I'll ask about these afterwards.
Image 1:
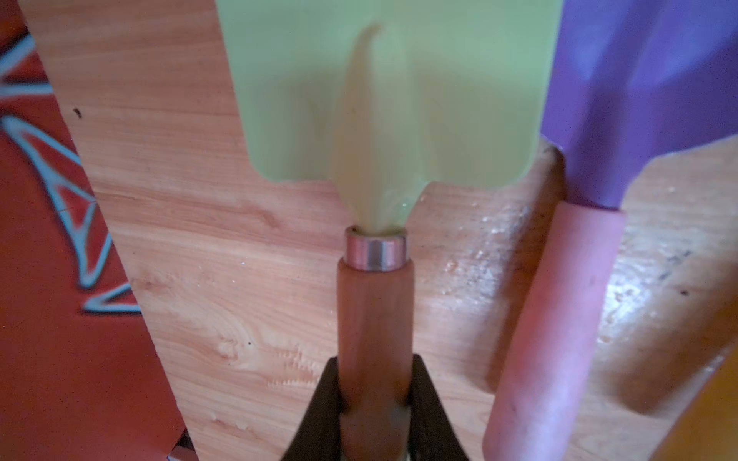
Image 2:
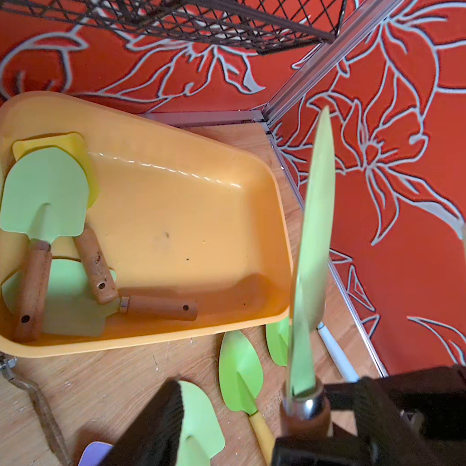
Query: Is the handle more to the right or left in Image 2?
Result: left
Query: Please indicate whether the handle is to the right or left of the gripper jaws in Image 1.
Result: right
